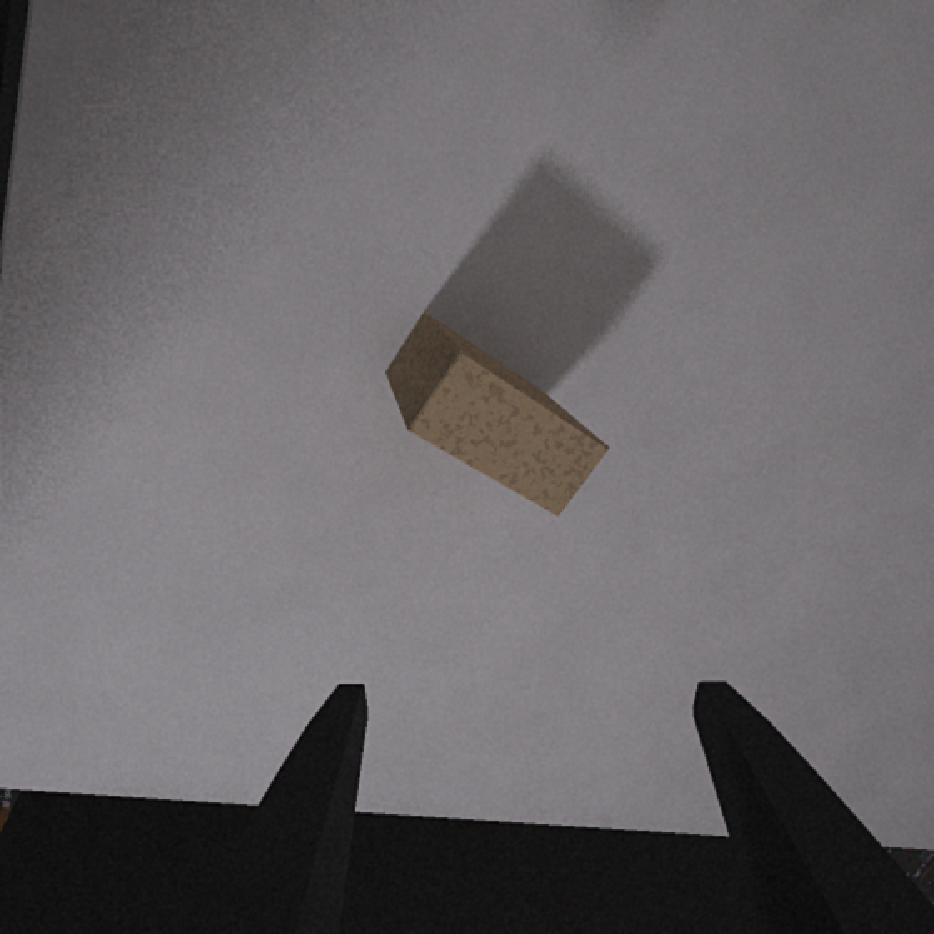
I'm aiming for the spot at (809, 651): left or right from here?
Right, judging by the image.

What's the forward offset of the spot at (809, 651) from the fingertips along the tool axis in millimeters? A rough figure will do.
230 millimetres from the fingertips.

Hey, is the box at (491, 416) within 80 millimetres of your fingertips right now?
No

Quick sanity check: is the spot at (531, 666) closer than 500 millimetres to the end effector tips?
Yes

